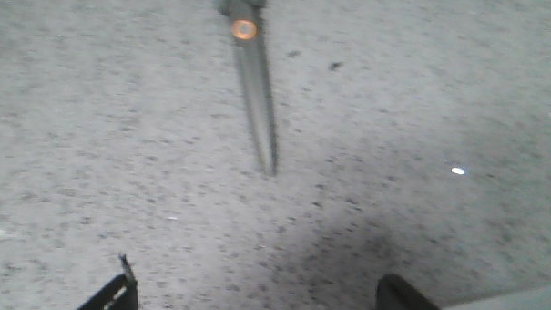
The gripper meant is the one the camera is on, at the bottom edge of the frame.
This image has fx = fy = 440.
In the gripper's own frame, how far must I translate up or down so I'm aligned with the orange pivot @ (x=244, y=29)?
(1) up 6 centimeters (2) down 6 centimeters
(1) up 6 centimeters

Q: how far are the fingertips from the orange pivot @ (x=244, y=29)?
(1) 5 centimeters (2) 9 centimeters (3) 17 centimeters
(3) 17 centimeters

